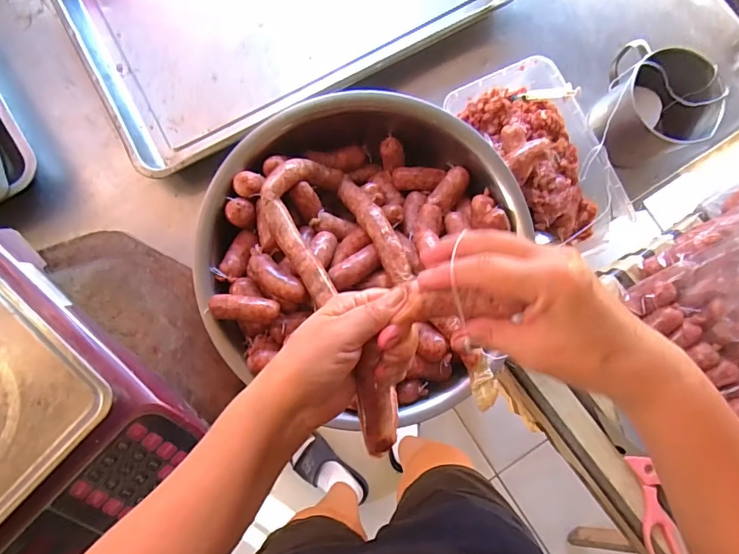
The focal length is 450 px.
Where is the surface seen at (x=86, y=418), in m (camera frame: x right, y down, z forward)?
(-0.249, 0.125, 0.401)

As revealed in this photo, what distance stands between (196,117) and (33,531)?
516 millimetres

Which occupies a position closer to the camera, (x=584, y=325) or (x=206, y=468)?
(x=584, y=325)

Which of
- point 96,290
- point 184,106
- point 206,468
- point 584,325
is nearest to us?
point 584,325

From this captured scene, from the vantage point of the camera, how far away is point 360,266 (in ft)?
1.65

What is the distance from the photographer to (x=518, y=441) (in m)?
1.20

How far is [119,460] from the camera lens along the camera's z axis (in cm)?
43.6

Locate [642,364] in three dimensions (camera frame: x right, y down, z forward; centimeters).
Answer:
(15.5, 5.0, 25.8)

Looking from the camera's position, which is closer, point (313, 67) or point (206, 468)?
point (206, 468)

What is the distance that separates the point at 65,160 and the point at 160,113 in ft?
0.51

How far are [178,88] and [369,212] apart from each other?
360 mm

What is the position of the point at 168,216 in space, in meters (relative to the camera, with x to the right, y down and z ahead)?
(-0.280, -0.084, 0.631)

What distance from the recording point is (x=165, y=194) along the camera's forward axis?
632mm

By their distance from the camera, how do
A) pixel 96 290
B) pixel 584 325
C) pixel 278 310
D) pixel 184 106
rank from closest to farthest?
pixel 584 325 → pixel 278 310 → pixel 96 290 → pixel 184 106

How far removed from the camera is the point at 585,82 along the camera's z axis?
0.67m

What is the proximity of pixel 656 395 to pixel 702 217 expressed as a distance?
431 millimetres

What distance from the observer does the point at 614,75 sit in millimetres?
622

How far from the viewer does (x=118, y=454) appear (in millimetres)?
435

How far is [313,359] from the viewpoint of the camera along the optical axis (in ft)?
0.96

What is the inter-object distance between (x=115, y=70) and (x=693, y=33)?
841 mm

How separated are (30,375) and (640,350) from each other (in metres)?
0.48

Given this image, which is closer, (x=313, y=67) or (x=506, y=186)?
(x=506, y=186)

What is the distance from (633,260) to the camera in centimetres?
57.3
